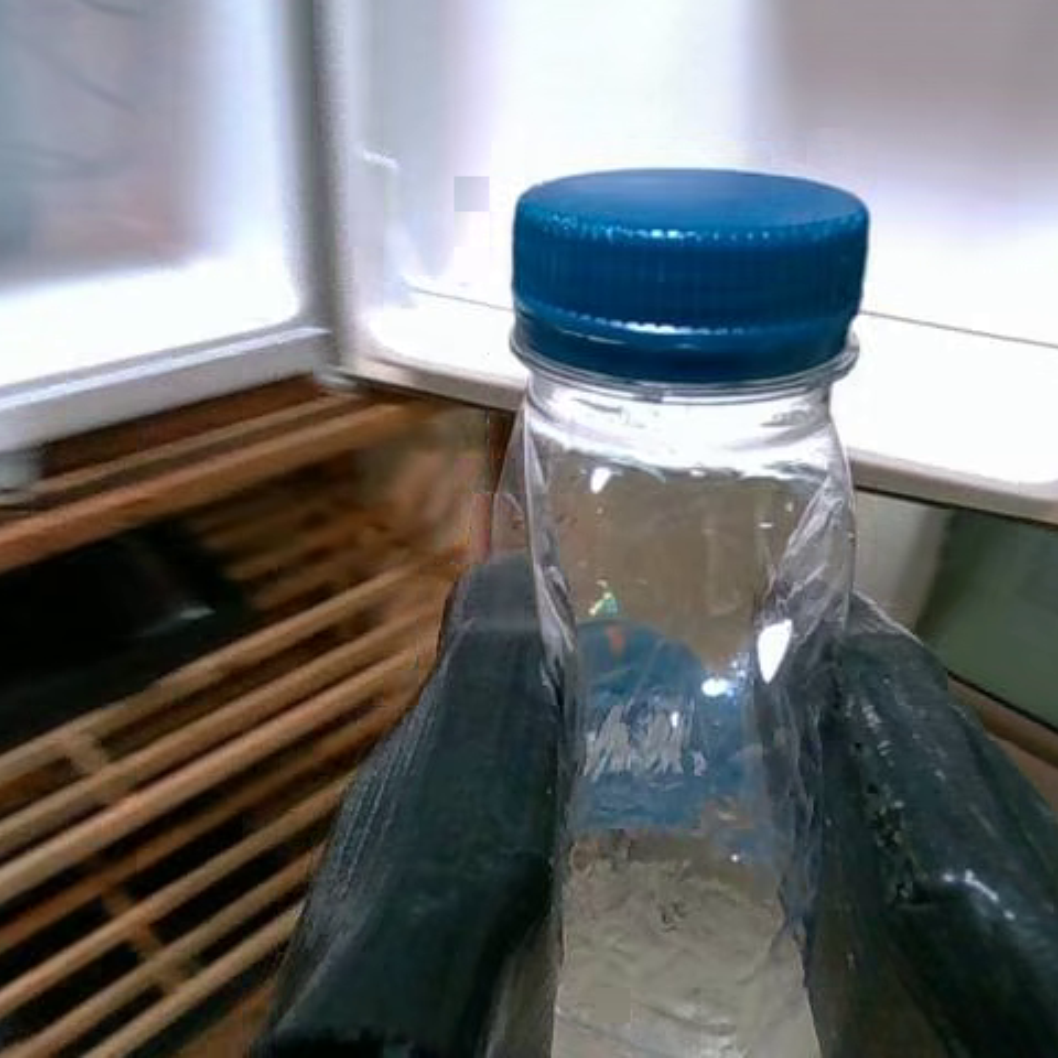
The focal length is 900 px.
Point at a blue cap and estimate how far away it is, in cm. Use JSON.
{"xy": [688, 265], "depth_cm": 6.3}
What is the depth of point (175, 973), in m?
0.574
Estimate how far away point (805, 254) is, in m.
0.064
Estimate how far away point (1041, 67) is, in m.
0.325
